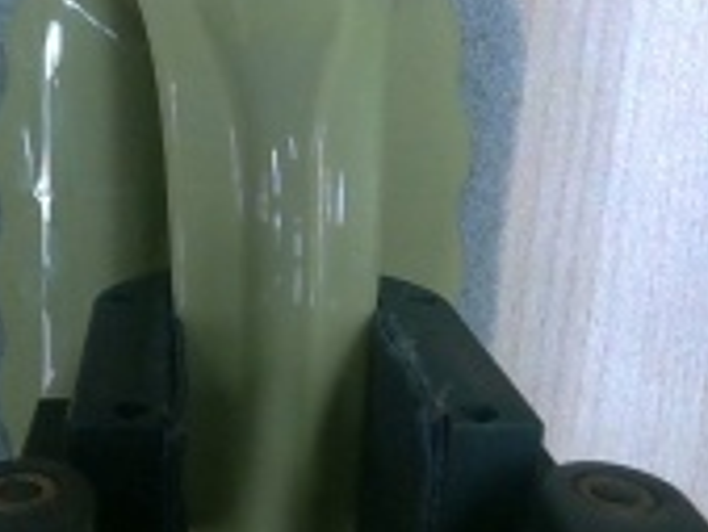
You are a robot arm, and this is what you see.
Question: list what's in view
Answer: A glossy olive-green item between two dark gripper jaws, a wider green part behind it with a grey-blue edge, and a pale wood-look surface.

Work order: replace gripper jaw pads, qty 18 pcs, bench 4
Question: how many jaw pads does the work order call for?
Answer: 18 pcs

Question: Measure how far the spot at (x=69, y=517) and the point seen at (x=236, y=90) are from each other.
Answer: 4.3 cm

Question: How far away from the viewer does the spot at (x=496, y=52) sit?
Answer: 12.1 cm

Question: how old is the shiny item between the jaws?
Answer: can't tell its age from a photo

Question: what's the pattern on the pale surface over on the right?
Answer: fine wood-grain streaks

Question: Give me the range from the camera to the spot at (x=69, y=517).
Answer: 6.6 cm

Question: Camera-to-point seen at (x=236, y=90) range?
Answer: 8.7 cm

